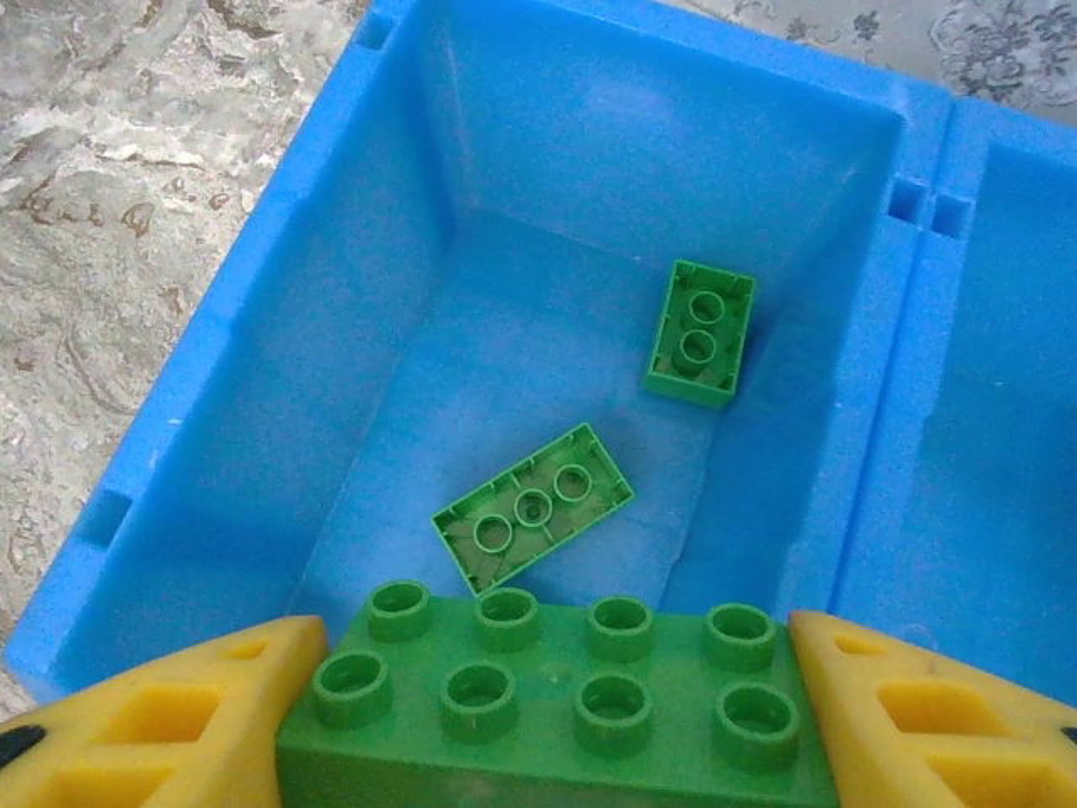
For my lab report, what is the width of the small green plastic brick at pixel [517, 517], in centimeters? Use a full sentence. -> From the image, the width of the small green plastic brick at pixel [517, 517] is estimated at 3.2 centimeters.
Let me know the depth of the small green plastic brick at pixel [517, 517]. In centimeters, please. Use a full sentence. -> Along the camera's viewing axis, the small green plastic brick at pixel [517, 517] is 22.9 centimeters out.
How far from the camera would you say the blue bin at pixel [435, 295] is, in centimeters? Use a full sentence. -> The estimated depth of the blue bin at pixel [435, 295] from the camera is 26.6 centimeters.
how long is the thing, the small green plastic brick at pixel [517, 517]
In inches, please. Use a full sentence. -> The estimate for the length of the small green plastic brick at pixel [517, 517] is 2.6 inches.
